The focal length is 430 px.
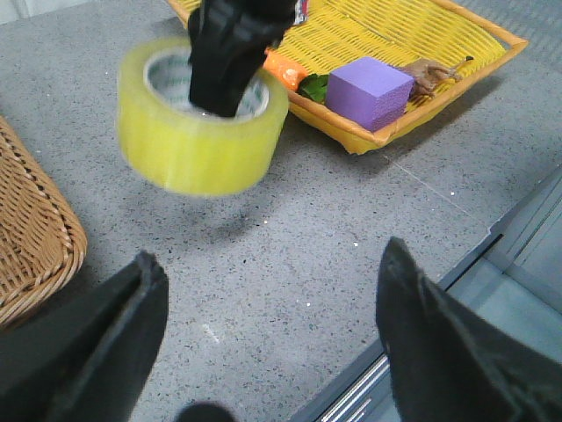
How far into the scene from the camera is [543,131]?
1.602 ft

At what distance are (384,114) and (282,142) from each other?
108 mm

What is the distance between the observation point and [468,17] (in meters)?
0.534

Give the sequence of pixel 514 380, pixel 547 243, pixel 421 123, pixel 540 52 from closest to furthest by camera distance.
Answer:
pixel 514 380, pixel 421 123, pixel 540 52, pixel 547 243

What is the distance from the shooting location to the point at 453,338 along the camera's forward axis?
7.9 centimetres

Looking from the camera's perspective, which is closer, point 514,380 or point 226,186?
point 514,380

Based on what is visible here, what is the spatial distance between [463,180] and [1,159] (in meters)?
0.407

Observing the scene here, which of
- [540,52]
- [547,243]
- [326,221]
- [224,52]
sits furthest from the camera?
[547,243]

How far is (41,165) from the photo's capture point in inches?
16.35

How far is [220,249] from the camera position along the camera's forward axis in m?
0.359

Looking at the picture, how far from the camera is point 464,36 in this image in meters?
0.537

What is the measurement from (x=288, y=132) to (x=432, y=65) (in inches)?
7.49

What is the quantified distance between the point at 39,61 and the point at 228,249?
374 mm

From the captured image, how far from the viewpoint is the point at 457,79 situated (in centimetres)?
51.3

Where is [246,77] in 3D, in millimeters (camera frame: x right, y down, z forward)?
(-24, -75, 286)

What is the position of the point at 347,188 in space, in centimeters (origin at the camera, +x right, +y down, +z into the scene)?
(6.3, -0.3, 41.2)

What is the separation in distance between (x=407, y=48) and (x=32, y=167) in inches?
18.74

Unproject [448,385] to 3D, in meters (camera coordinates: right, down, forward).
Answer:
(0.031, 0.036, 0.080)

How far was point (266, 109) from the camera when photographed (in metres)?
0.285

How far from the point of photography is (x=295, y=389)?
0.937 ft

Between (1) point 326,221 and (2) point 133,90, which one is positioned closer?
(2) point 133,90

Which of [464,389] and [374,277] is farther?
[374,277]

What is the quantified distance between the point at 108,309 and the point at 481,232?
369 millimetres
